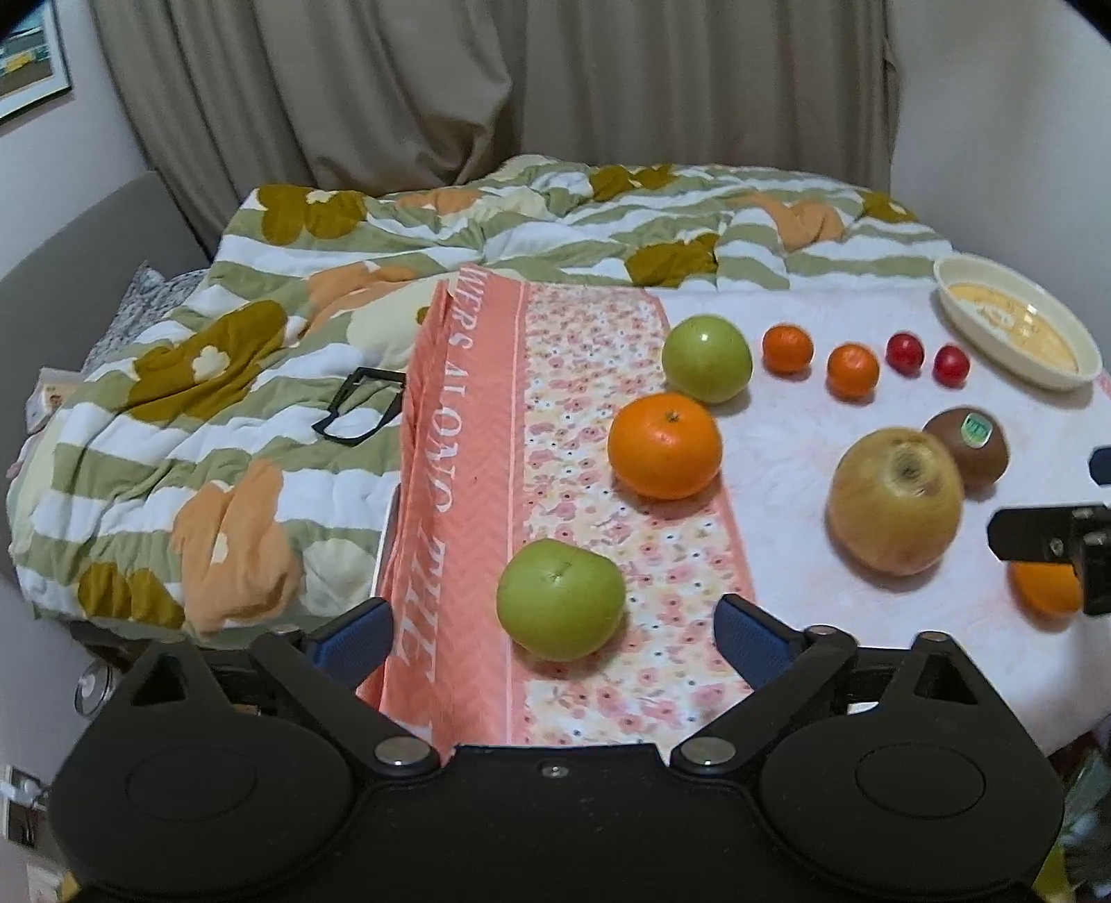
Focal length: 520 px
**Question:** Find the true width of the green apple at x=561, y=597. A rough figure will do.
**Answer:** 51 mm

